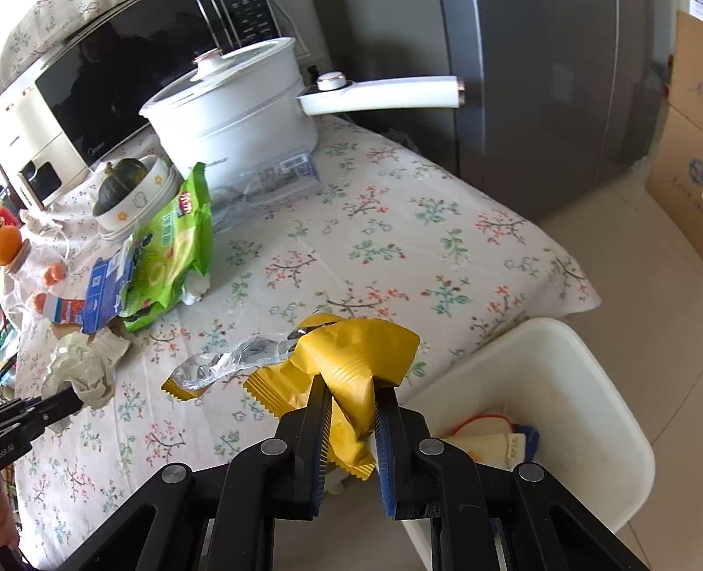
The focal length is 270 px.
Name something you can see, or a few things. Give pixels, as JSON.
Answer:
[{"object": "bin", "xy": [615, 395]}]

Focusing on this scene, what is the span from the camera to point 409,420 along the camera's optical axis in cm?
9.2

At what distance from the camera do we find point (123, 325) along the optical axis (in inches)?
13.04

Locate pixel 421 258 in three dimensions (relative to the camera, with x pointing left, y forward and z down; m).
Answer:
(-0.067, 0.293, -0.034)

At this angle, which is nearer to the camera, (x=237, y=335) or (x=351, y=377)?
(x=351, y=377)

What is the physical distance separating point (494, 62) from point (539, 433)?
52.3 cm

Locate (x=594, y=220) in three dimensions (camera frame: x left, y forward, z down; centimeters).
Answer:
(-60.1, 58.4, -18.3)

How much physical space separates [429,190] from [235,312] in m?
0.257

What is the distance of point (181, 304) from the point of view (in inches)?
13.13

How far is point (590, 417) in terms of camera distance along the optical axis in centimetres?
23.8

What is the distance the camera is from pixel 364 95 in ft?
1.112

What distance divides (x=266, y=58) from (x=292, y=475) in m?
0.397

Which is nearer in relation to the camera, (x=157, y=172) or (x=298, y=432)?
(x=298, y=432)

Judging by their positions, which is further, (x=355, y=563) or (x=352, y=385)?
(x=355, y=563)

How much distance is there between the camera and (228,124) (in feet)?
1.060

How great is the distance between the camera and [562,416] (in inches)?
11.38

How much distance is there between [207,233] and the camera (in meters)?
0.283

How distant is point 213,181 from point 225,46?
317 millimetres
